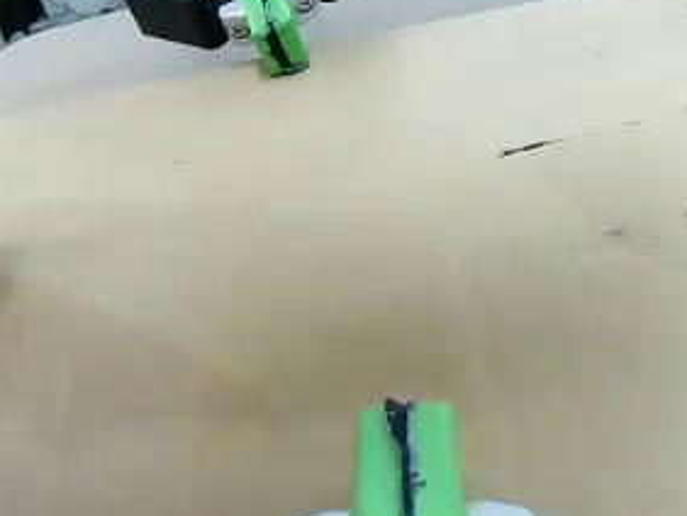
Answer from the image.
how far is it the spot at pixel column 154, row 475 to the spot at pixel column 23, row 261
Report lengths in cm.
10.5 cm
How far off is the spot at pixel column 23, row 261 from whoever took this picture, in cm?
25.8 cm
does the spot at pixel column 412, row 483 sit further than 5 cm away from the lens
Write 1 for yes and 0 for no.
1
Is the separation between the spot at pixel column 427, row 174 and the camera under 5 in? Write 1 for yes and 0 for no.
0
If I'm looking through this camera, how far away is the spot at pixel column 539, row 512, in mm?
155 mm
